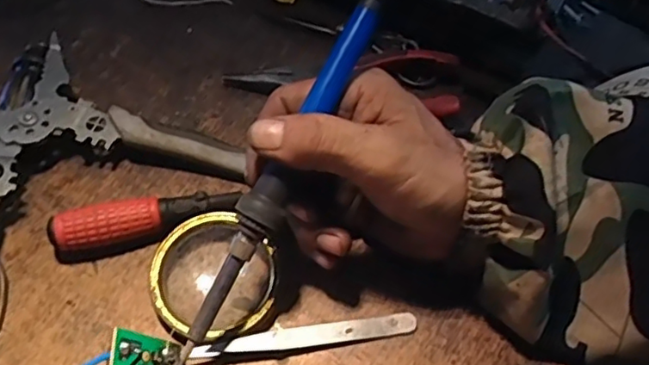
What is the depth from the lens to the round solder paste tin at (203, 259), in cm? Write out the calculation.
Opposite edges: (212, 211), (212, 341)
True size across the view ≈ 6.9 cm
Apparent size = 341 - 211 = 130 px
Focal length ≈ 600 px
Distance from the camera = focal length * true size / apparent size = 600 * 6.9 / 130 = 31.8 cm
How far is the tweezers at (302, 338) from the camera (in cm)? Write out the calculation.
Opposite edges: (192, 351), (416, 322)
True size across the view ≈ 11.5 cm
Apparent size = sqrt((416 - 192)^2 + (351 - 322)^2) = 226 px
Distance from the camera = focal length * true size / apparent size = 600 * 11.5 / 226 = 30.5 cm
